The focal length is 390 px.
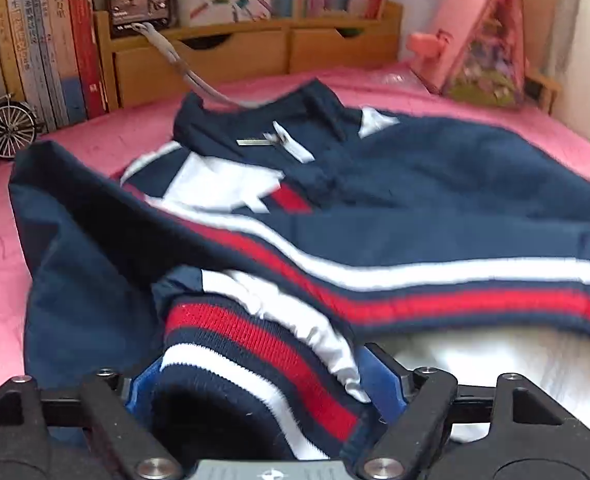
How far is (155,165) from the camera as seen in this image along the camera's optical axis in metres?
0.277

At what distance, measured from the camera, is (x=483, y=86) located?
52.5cm

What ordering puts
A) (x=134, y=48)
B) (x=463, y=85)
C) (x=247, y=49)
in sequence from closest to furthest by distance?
(x=134, y=48), (x=247, y=49), (x=463, y=85)

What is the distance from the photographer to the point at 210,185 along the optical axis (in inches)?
10.57

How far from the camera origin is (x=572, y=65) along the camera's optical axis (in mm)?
516

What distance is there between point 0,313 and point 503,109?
27.09 inches

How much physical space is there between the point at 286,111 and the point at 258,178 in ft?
0.447

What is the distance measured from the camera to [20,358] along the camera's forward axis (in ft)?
0.512

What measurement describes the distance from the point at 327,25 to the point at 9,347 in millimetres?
553

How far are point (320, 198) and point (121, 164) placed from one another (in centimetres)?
18.2

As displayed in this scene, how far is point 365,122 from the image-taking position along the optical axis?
349 millimetres

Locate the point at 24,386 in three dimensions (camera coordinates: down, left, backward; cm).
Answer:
(3.8, 7.1, -7.8)

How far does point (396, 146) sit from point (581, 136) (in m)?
0.508

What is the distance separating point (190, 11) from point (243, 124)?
0.586 ft

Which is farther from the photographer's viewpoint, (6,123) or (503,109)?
(503,109)

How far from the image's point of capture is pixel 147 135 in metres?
0.355

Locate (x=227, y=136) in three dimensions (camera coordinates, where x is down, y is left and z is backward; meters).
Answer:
(-0.090, 0.058, -0.324)

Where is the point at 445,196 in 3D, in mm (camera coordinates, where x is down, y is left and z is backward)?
(-33, -111, -271)

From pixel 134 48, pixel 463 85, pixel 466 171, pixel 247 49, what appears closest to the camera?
pixel 466 171

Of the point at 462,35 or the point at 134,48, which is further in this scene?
the point at 462,35

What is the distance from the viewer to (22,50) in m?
0.307

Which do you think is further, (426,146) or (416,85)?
(416,85)

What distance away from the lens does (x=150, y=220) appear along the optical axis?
0.512ft
